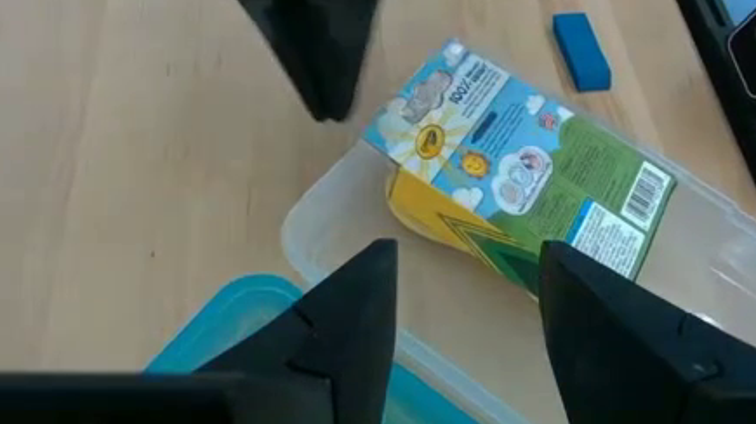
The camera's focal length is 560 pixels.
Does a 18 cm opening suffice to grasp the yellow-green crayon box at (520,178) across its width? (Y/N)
Y
